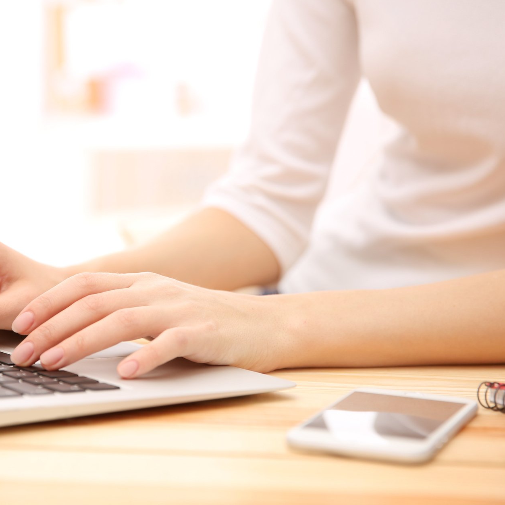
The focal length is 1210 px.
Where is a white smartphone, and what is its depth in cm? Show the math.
Location: (384, 424)
Endpoints: (287, 433), (475, 413)
Span in the image = sqrt((475 - 287)^2 + (433 - 413)^2) = 189 px
Real span ≈ 10.6 cm
Depth = focal length * real span / span in the image = 1210 * 10.6 / 189 = 67.9 cm
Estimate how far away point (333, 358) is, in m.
0.85
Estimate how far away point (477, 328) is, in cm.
86.3
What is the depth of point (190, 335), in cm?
75.6
